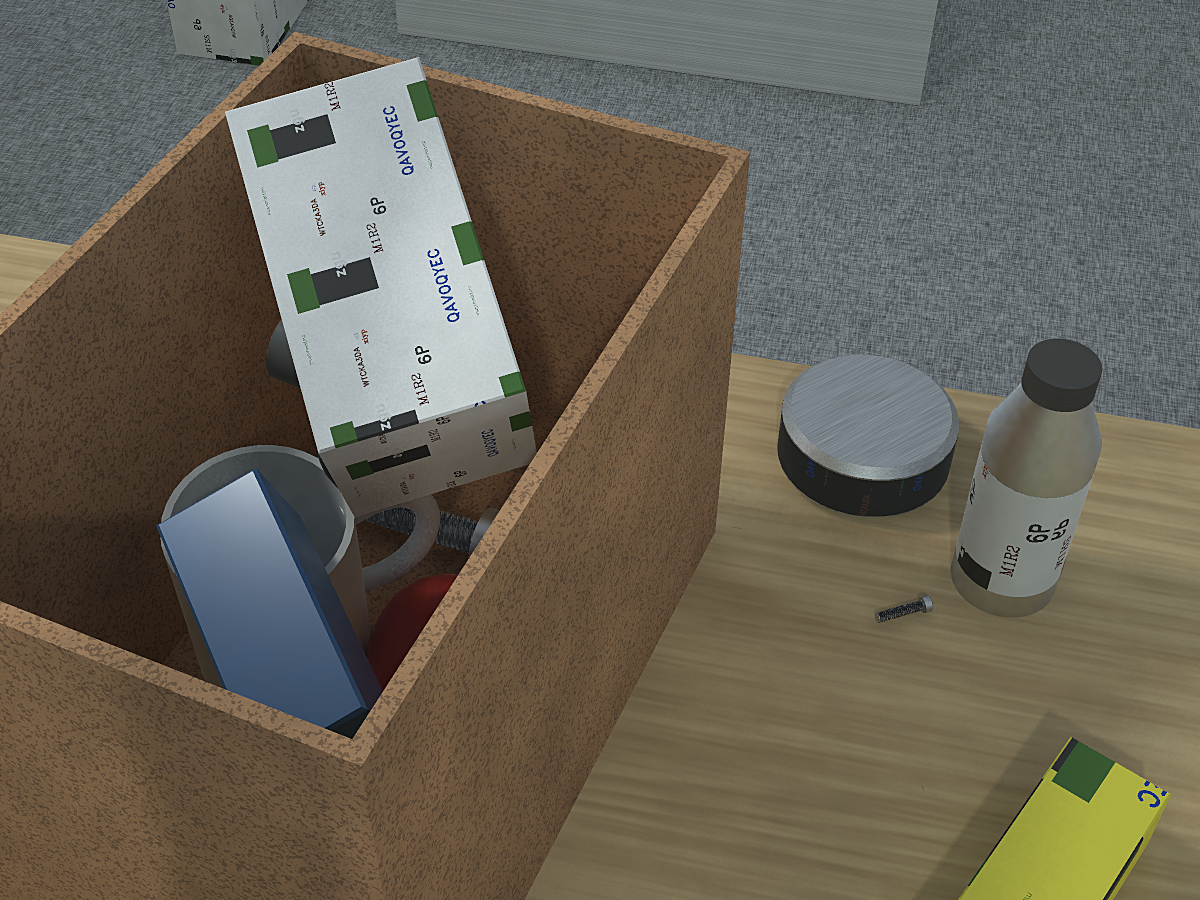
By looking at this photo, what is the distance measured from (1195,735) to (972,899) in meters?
0.159

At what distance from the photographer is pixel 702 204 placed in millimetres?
611

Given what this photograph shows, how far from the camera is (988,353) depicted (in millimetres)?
2214

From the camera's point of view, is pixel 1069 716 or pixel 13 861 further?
pixel 1069 716

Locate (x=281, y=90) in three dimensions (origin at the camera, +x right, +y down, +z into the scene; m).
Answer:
(-0.130, -0.147, 0.679)

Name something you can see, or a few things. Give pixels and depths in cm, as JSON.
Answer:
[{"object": "bottle", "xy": [1030, 483], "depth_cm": 69.5}, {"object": "can", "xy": [867, 436], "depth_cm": 78.8}]

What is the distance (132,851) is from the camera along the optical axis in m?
0.550

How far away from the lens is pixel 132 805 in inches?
20.62

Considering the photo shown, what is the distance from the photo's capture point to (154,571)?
701mm

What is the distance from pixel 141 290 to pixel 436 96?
0.142 m

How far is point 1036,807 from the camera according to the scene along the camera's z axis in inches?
25.38

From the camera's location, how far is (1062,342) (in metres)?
0.685

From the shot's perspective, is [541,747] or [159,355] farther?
[159,355]

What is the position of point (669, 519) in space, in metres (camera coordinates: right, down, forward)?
(0.029, 0.029, 0.694)

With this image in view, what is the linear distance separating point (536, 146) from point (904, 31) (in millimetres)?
1980

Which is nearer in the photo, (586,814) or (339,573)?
(339,573)

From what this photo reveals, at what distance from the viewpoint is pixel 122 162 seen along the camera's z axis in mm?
2485

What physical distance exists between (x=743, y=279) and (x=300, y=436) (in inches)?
62.13
